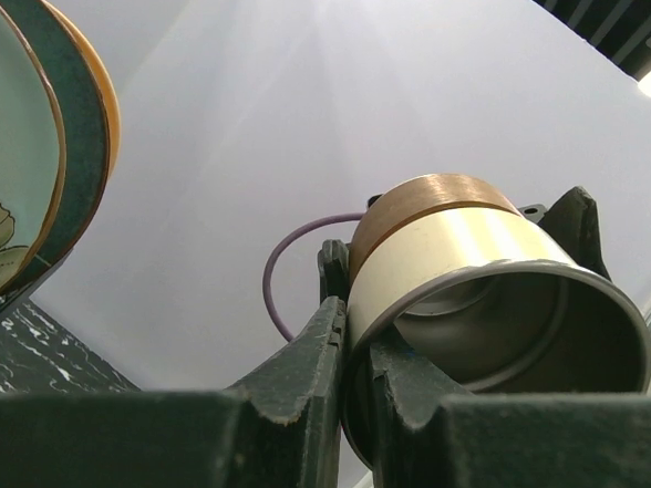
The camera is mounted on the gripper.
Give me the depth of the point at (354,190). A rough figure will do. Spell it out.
Eighty-seven centimetres
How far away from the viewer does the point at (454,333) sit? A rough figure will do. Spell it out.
Seventeen centimetres
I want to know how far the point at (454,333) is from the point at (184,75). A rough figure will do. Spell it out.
Eighty-nine centimetres
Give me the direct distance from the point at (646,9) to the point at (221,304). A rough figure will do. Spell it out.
Two hundred fifty-four centimetres
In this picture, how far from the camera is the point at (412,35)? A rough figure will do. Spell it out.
Eighty-seven centimetres
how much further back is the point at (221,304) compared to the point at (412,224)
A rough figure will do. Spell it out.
Seventy-five centimetres
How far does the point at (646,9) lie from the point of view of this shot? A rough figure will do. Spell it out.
Two hundred twenty-two centimetres
